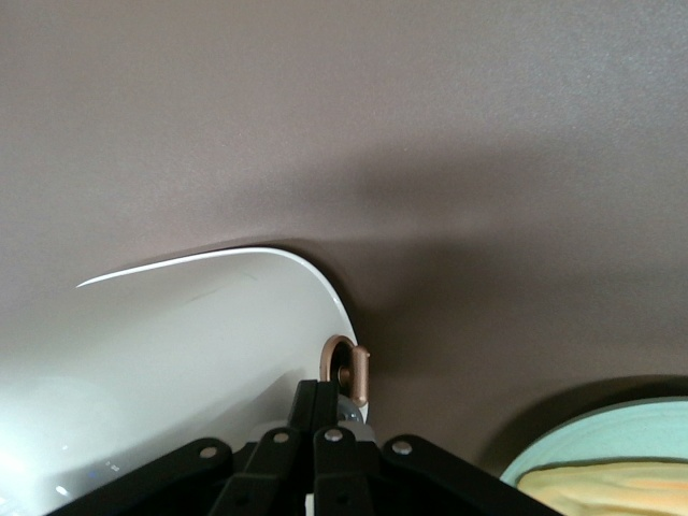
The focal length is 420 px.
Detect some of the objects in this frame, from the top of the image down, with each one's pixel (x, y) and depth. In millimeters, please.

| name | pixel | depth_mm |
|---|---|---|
| mint green plate | [648, 429] | 196 |
| yellow cloth | [617, 488] | 195 |

